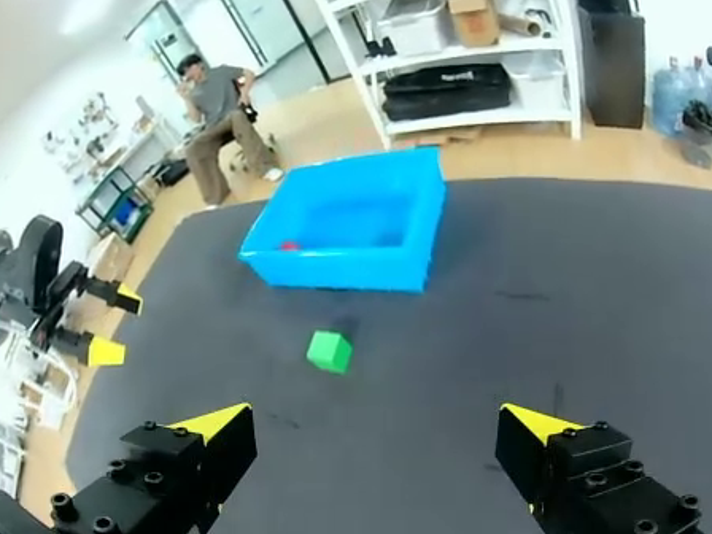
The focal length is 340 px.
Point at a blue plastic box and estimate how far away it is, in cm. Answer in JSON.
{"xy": [350, 224], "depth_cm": 45.5}
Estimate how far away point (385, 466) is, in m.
0.264
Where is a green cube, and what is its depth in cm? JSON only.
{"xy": [329, 353], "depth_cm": 31.6}
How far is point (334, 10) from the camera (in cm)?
118.8
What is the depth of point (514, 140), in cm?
156.1
